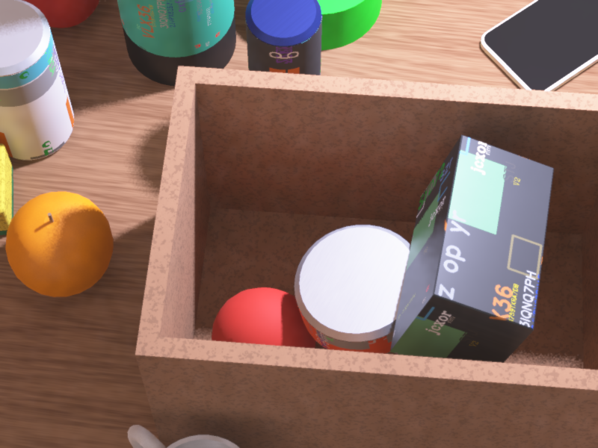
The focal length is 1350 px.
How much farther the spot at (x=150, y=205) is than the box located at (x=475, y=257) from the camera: 217 mm.
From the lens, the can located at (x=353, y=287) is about 872 mm away.
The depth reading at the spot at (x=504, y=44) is 1070 mm.
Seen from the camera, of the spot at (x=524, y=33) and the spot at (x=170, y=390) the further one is the spot at (x=524, y=33).
